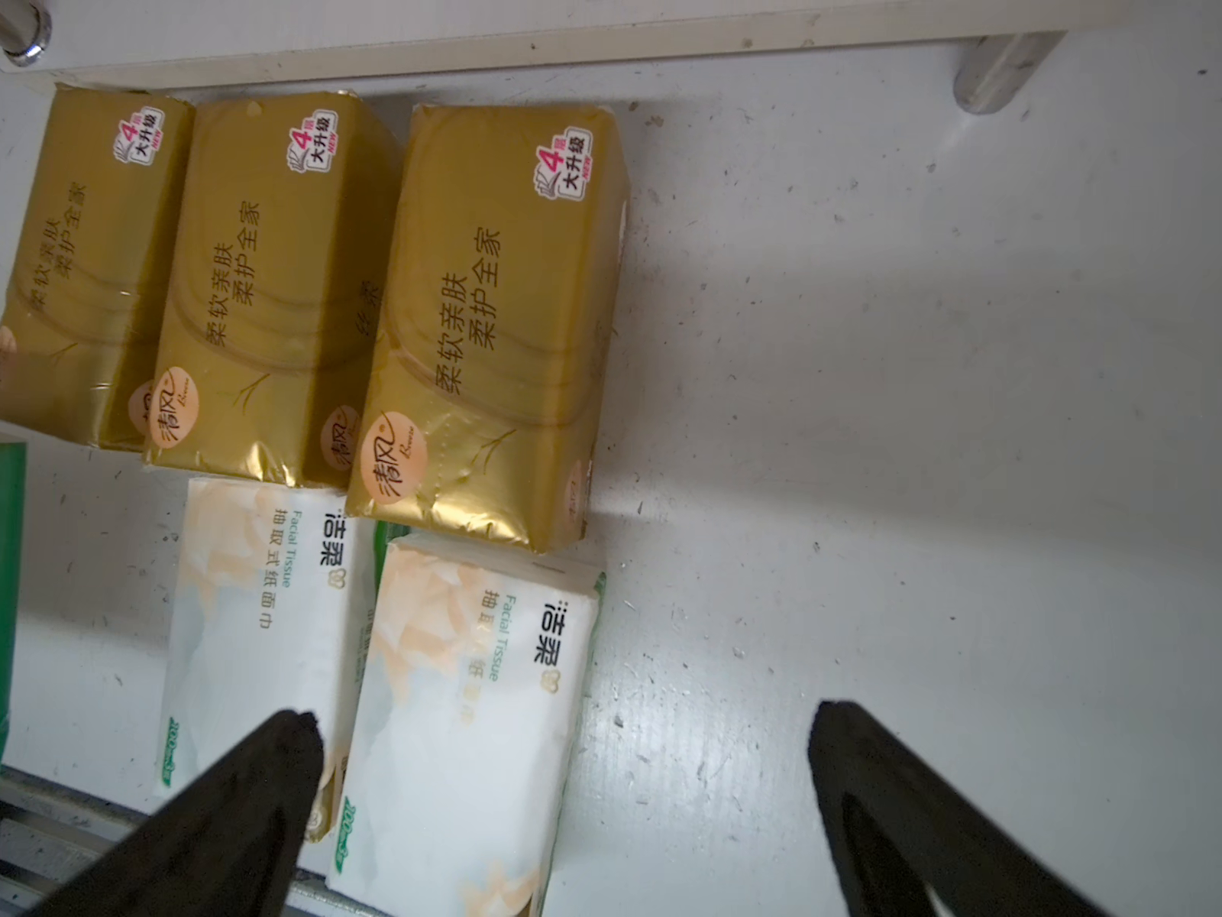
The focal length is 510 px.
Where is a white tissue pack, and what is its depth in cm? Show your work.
Position in the image: (483, 616)
Edges: (357, 714), (569, 755)
Size in pixels = √((569 - 357)² + (755 - 714)²) = 216 px
Real size ≈ 8.7 cm
Distance from the camera = focal length · real size / size in pixels = 510 · 8.7 / 216 = 20.5 cm
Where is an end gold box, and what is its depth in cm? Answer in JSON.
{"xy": [478, 425], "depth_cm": 18.7}
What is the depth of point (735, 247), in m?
0.24
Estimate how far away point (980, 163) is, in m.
0.23
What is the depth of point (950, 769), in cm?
21.1
